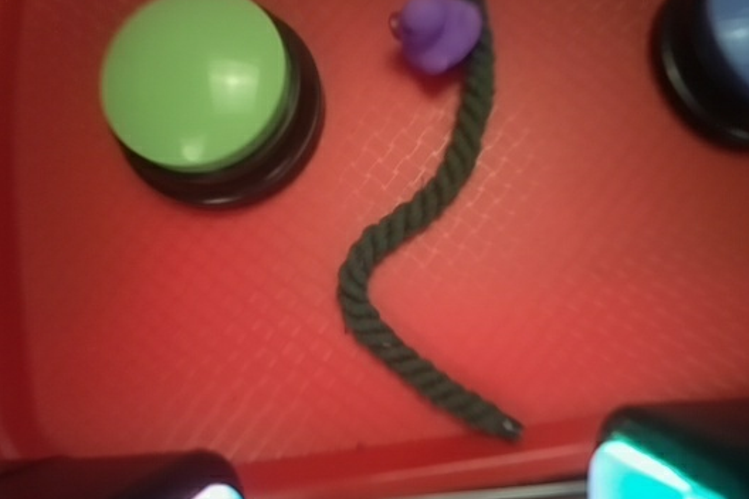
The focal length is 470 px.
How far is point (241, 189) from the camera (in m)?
0.183
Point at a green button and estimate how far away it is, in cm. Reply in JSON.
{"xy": [197, 77], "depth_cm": 16.1}
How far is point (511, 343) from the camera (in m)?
0.196
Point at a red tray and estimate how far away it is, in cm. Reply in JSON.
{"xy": [616, 261], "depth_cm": 20.1}
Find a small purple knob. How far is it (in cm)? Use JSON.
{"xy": [437, 27], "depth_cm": 17.5}
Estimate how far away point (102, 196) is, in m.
0.192
